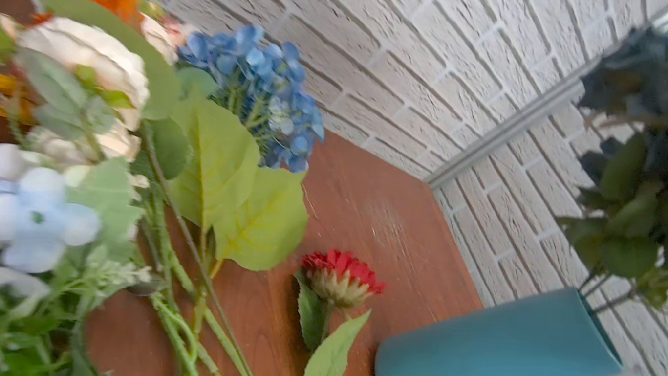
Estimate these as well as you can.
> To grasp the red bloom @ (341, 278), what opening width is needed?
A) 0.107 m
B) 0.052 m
B
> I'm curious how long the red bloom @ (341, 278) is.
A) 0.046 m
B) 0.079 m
B
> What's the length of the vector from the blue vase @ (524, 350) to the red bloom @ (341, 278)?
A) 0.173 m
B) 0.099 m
A
